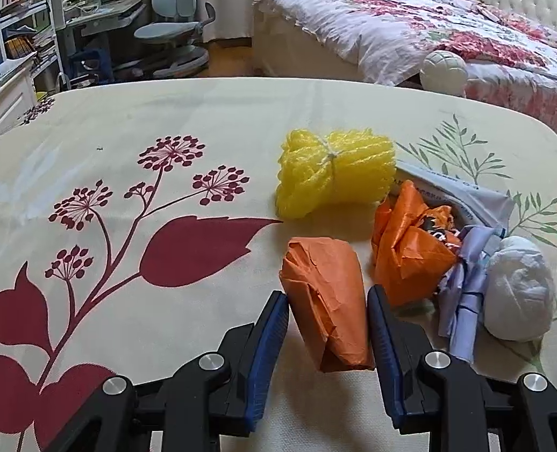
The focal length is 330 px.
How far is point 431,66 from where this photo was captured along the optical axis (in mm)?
487

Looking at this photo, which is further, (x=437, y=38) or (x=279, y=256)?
(x=437, y=38)

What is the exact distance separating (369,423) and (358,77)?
0.663 m

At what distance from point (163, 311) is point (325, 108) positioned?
0.239 meters

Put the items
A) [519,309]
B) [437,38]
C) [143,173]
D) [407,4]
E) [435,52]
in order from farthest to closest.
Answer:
[407,4], [437,38], [435,52], [143,173], [519,309]

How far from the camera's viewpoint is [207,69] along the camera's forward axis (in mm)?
2109

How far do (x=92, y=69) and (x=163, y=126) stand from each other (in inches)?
66.99

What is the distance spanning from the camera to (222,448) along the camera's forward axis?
0.110 meters

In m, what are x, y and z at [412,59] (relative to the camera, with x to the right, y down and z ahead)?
(0.248, -0.321, 0.539)

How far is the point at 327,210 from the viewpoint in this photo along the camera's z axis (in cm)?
20.4

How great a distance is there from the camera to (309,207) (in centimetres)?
17.6

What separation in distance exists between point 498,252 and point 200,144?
0.228 m

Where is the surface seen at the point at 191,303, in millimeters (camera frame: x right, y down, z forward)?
(-44, 39, 160)

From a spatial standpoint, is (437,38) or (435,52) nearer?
(435,52)

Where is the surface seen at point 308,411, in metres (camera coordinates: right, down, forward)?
(0.010, 0.077, 0.121)

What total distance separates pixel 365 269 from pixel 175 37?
2.166 meters

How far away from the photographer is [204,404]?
6.5 cm

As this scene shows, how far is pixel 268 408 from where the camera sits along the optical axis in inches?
4.84

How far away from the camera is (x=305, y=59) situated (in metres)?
1.049

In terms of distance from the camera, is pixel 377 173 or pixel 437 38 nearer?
pixel 377 173

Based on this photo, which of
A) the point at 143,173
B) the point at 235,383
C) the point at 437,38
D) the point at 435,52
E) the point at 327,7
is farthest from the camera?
the point at 327,7

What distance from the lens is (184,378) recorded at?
7.3 centimetres

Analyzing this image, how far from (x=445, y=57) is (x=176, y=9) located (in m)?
2.129
